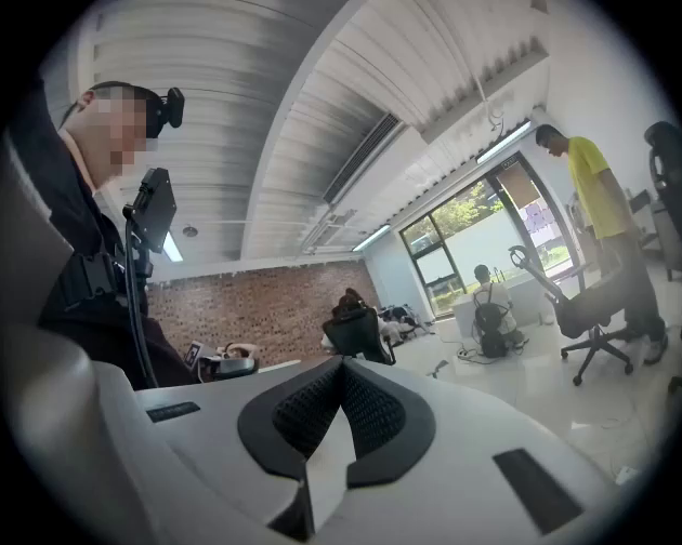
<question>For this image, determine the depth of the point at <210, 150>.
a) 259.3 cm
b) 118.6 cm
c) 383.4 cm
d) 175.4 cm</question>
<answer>d</answer>
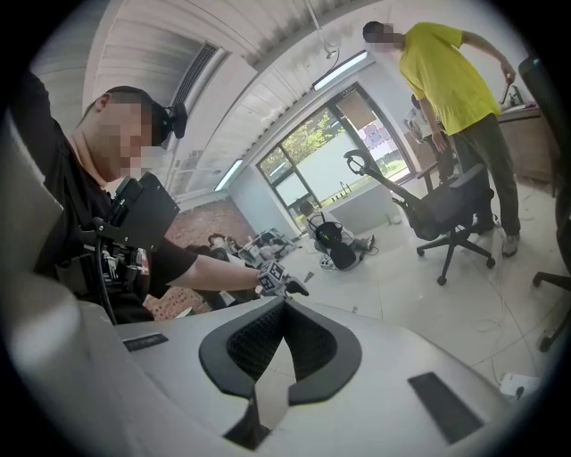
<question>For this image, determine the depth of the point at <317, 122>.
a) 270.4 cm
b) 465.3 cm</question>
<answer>b</answer>
